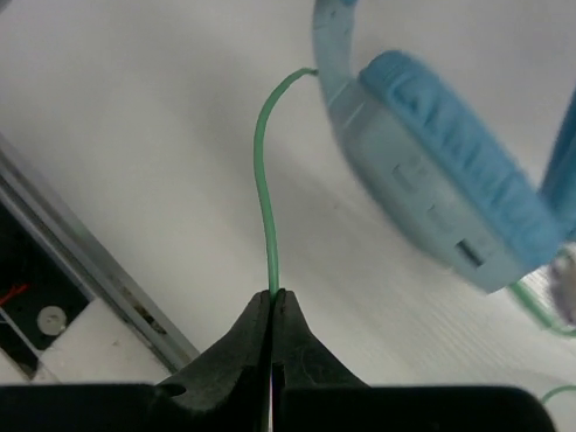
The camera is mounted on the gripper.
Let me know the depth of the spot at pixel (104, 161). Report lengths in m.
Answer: 0.48 m
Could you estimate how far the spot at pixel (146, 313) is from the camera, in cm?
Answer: 45 cm
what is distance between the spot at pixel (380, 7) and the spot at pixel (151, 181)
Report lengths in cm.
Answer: 28 cm
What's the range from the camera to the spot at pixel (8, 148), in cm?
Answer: 50 cm
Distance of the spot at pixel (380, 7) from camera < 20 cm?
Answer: Nope
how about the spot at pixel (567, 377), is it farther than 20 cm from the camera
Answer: Yep
